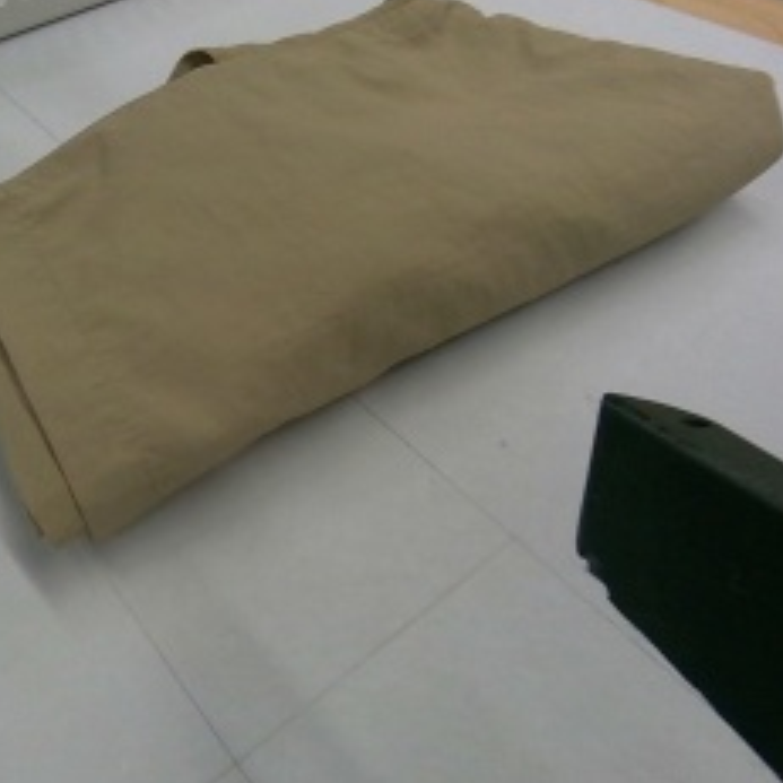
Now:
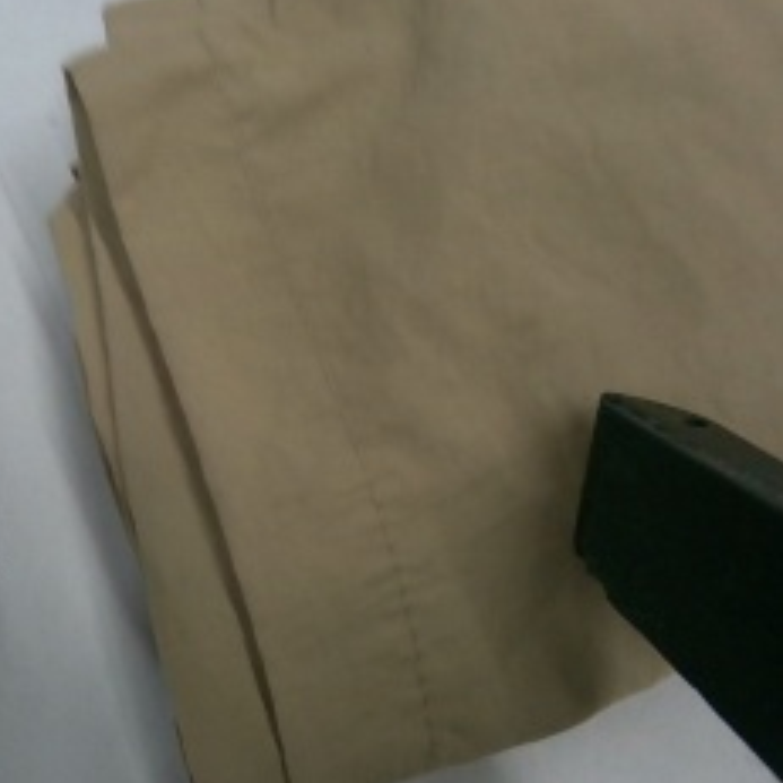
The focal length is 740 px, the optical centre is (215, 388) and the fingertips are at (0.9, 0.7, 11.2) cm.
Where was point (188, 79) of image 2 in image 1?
out of view
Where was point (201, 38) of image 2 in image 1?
[6, 190]
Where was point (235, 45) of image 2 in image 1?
[18, 188]
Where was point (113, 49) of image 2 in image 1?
out of view
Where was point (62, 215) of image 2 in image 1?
out of view
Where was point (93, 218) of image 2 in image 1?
out of view
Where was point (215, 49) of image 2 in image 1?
[8, 191]
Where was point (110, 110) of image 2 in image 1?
out of view
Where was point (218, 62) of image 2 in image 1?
[10, 196]
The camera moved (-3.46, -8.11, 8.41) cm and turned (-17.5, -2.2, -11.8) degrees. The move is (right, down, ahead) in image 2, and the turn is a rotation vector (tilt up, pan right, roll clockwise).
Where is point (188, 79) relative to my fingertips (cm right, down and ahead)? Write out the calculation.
In image 1: out of view, so can't triangulate
Depth ≈ 11.8 cm
Right of the camera = (x - centre x) * depth / focal length = (188 - 215) * 11.8 / 740 = -0.4 cm
Down from the camera = (y - centre y) * depth / focal length = (79 - 388) * 11.8 / 740 = -4.9 cm
Offset = (right, down, depth) - fingertips = (-0.4, -4.9, 11.8) - (0.9, 0.7, 11.2) = (-1.3, -5.6, 0.6) cm
Between the fingers? no
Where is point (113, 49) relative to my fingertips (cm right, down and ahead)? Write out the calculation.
In image 1: out of view, so can't triangulate
Depth ≈ 12.3 cm
Right of the camera = (x - centre x) * depth / focal length = (113 - 215) * 12.3 / 740 = -1.7 cm
Down from the camera = (y - centre y) * depth / focal length = (49 - 388) * 12.3 / 740 = -5.6 cm
Offset = (right, down, depth) - fingertips = (-1.7, -5.6, 12.3) - (0.9, 0.7, 11.2) = (-2.6, -6.3, 1.1) cm
Between the fingers? no
